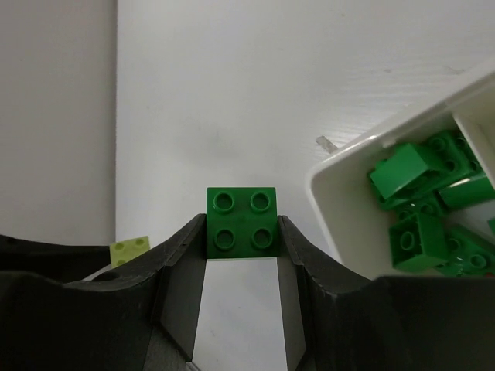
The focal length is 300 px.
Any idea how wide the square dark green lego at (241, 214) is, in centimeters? Around 3.1 cm.
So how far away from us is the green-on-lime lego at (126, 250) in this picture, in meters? Around 0.254 m.
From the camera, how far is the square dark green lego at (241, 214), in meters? Around 0.134 m.
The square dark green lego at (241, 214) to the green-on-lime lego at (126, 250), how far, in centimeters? Around 16.3 cm.
